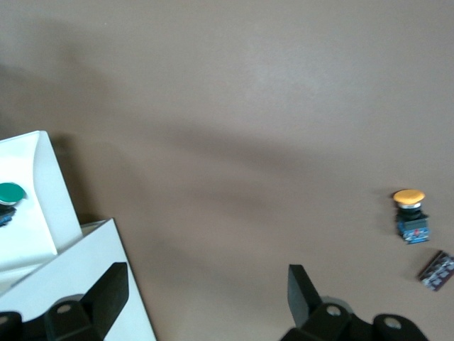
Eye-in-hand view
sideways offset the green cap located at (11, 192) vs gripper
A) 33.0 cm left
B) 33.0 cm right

A)

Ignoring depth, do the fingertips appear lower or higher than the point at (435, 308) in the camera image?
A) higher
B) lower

A)

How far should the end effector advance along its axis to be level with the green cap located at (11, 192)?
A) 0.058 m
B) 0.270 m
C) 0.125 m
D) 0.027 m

B)

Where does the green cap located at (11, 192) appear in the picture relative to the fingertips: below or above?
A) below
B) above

B)

